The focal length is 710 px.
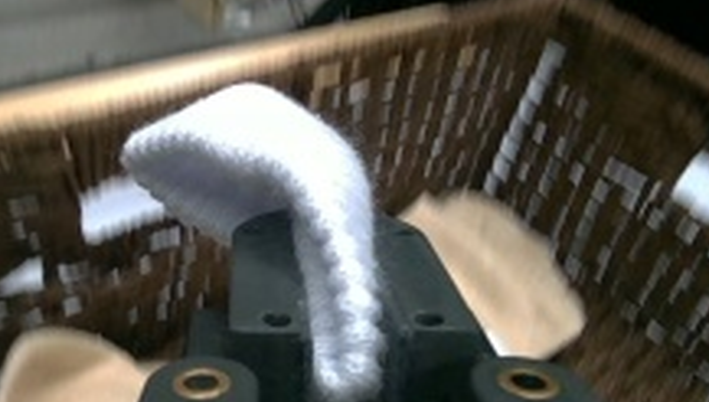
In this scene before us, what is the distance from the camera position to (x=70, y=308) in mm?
226

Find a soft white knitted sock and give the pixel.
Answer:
[292,191]

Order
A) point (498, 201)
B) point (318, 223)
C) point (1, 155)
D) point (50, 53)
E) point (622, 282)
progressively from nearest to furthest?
point (318, 223), point (1, 155), point (622, 282), point (498, 201), point (50, 53)

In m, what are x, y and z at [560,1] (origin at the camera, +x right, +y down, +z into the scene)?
(0.087, -0.085, 0.324)

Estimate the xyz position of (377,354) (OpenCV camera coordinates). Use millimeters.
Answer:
(3, 19, 89)

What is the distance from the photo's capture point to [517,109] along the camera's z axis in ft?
1.17

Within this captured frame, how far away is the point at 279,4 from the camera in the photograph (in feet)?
6.04

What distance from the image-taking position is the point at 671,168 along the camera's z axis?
0.31 m

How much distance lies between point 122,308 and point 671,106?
0.23 meters

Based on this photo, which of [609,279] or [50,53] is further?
[50,53]

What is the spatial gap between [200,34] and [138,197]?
1.54 meters

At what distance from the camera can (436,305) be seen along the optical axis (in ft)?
0.28

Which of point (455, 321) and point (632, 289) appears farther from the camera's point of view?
point (632, 289)

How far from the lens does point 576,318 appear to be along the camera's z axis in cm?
30.9

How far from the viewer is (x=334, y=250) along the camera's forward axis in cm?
9.9

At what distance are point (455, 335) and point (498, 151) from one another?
299 mm

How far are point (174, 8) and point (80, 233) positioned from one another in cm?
164.9

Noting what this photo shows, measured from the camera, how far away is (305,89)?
252 millimetres
